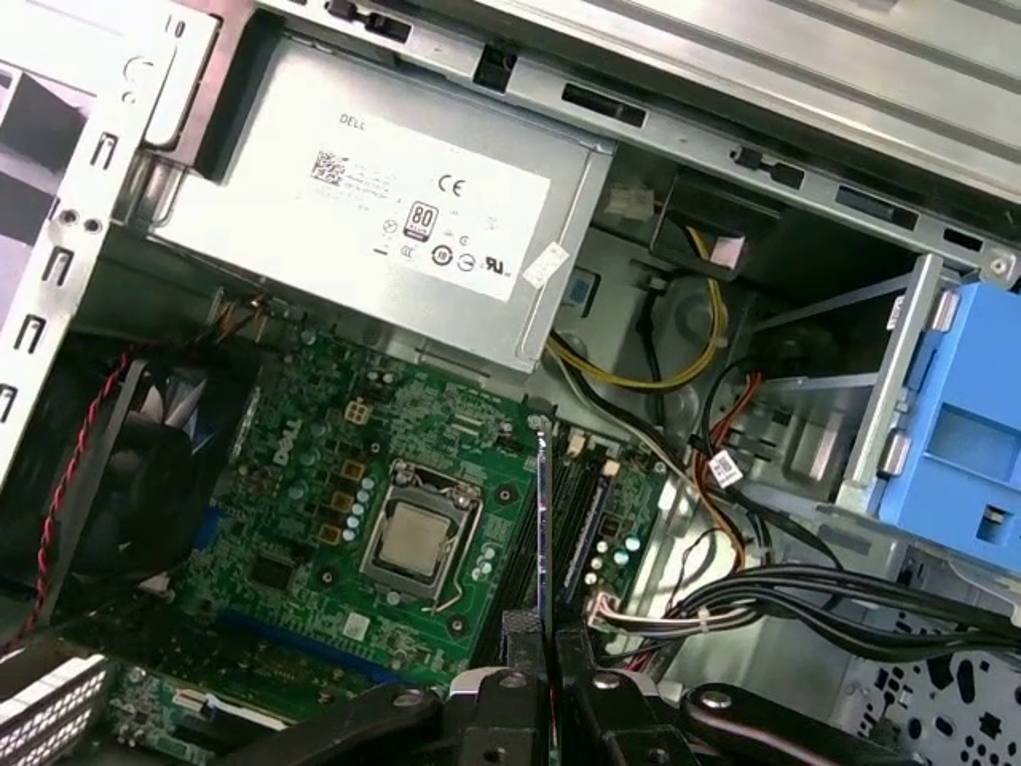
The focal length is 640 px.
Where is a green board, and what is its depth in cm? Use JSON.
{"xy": [342, 410], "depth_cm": 34.4}
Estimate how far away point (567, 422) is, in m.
0.35
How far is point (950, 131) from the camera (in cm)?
19.4
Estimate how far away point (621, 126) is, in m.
0.20
